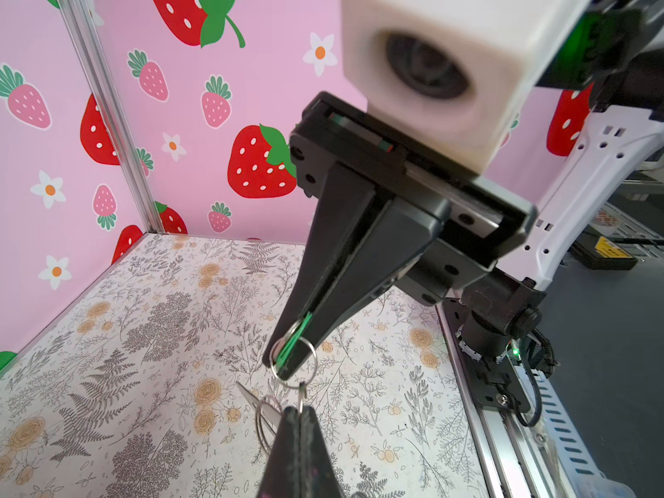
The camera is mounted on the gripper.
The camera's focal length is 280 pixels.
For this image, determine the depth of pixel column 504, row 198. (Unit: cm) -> Somewhere near 11.5 centimetres.
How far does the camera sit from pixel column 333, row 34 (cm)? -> Depth: 52.2 centimetres.
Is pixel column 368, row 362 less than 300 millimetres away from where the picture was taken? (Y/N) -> N
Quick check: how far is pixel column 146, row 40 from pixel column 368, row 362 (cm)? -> ~71.4 centimetres
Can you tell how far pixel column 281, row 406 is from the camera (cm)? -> The depth is 38.2 centimetres.
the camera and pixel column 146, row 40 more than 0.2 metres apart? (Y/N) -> Y
